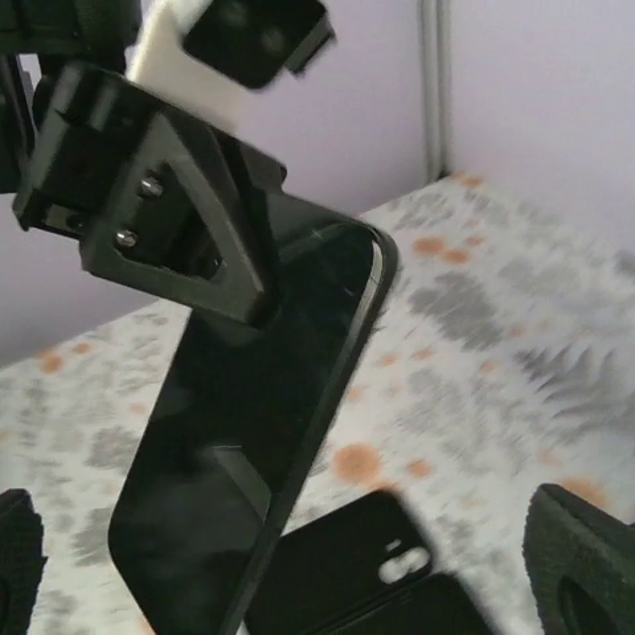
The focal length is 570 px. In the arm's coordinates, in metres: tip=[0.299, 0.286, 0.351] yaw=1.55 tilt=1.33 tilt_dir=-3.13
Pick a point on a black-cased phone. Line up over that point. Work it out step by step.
Black-cased phone: at (257, 380)
Going straight down, the gripper lands: below the picture
Gap right in the picture ≈ -0.014 m
Gap up in the picture ≈ 0.067 m
Picture right, in the arm's axes = (cos(yaw), sin(yaw)) = (cos(1.55), sin(1.55)) = (0.021, 1.000)
Picture up, in the arm's axes = (-sin(yaw), cos(yaw)) = (-1.000, 0.021)
Move = gap right · picture right + gap up · picture up = -0.014 · (0.021, 1.000) + 0.067 · (-1.000, 0.021) = (-0.067, -0.013) m
Target = tip + move = (0.299, 0.286) + (-0.067, -0.013) = (0.232, 0.273) m
Distance to move = √((-0.067)² + (-0.013)²) = 0.068 m
Already lined up (within 0.02 m)? 0.068 ≥ 0.02, so no
